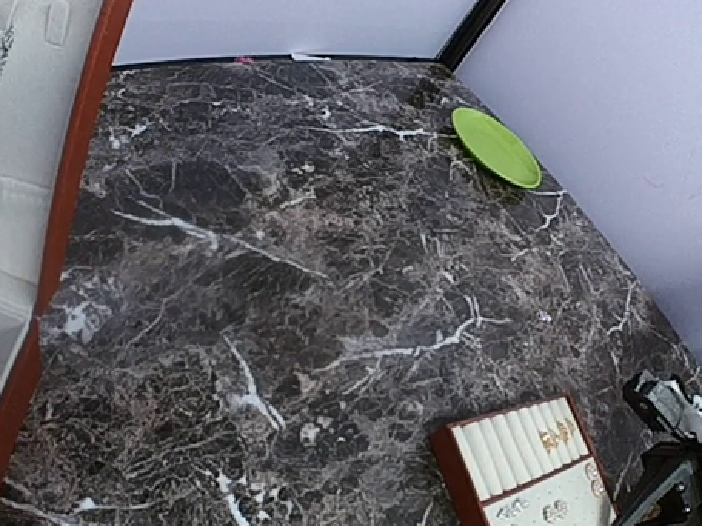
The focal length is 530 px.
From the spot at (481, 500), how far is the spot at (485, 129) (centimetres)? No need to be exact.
Best guess: 54 cm.
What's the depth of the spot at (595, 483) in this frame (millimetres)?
About 383 mm from the camera.
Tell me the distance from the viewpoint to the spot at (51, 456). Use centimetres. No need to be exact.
Roughly 23 cm from the viewpoint.
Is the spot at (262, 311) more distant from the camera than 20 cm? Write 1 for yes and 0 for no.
1
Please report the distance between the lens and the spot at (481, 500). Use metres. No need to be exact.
Roughly 0.32 m.
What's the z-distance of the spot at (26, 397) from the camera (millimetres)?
Somewhere near 234 mm.
